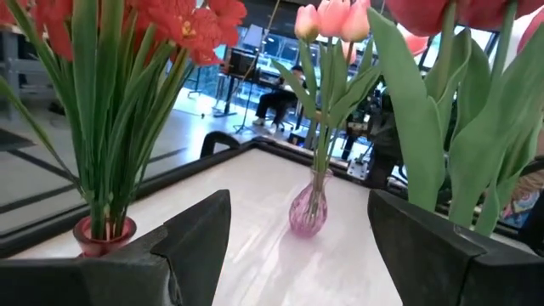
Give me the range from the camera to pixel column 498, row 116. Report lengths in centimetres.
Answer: Pixel column 498, row 116 sits about 10.8 centimetres away.
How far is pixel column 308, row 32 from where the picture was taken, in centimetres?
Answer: Roughly 36.2 centimetres.
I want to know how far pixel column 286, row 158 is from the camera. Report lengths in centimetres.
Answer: 80.6 centimetres from the camera.
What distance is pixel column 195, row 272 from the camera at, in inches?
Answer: Its depth is about 2.8 inches.
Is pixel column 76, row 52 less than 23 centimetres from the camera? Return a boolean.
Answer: true
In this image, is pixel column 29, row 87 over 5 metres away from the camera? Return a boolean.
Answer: false
